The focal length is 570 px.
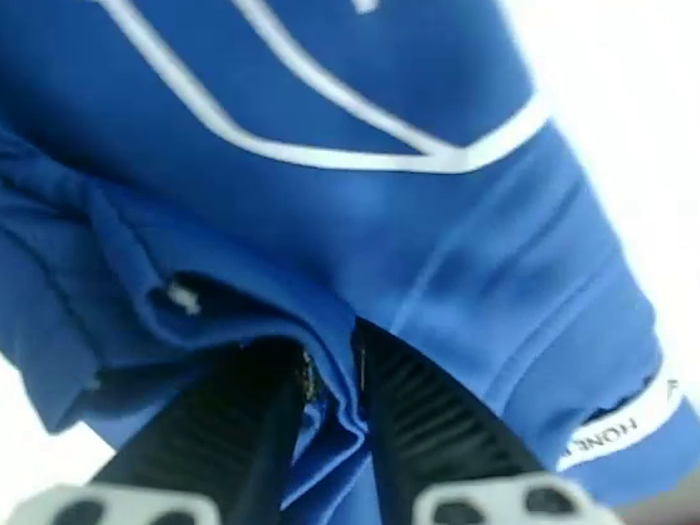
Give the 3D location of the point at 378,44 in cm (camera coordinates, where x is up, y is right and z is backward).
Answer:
(4.2, 0.5, -10.8)

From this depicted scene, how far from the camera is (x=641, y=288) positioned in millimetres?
130

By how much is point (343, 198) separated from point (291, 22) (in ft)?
0.118

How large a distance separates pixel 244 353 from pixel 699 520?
140mm

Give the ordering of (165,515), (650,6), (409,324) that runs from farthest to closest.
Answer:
(409,324) → (650,6) → (165,515)

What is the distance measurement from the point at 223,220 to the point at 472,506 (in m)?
0.079

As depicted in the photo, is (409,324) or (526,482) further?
(409,324)

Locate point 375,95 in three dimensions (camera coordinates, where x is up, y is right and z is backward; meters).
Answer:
(0.033, 0.005, -0.112)

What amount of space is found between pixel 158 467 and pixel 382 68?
0.080 metres

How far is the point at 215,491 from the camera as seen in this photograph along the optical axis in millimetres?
81

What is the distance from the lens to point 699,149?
11.7 centimetres

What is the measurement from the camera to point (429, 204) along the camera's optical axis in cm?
12.1

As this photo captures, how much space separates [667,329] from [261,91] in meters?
0.110

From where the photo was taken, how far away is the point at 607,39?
109 millimetres

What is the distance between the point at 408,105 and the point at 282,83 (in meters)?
0.025

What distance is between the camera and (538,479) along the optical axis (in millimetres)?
79

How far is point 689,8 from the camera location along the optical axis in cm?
10.6

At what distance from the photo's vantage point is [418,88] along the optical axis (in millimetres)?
111

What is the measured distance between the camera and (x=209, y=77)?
0.112 meters

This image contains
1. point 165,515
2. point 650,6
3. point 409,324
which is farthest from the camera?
point 409,324

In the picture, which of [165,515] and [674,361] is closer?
[165,515]

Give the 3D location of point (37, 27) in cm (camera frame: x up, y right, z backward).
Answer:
(4.5, -6.0, -11.0)

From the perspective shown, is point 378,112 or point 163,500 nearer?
point 163,500
